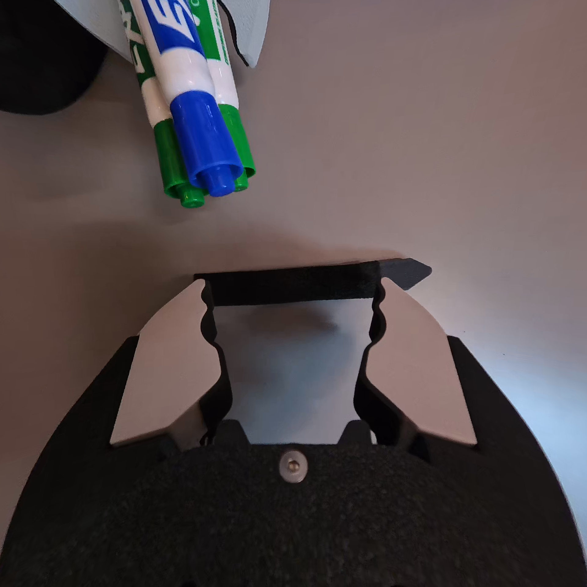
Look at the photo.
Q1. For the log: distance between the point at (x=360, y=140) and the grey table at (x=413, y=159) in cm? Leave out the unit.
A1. 3.6

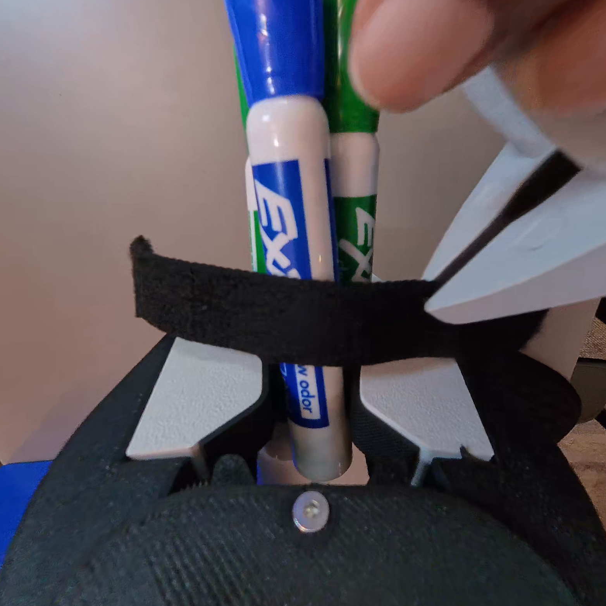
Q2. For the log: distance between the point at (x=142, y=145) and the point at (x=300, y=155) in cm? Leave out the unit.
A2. 19.3

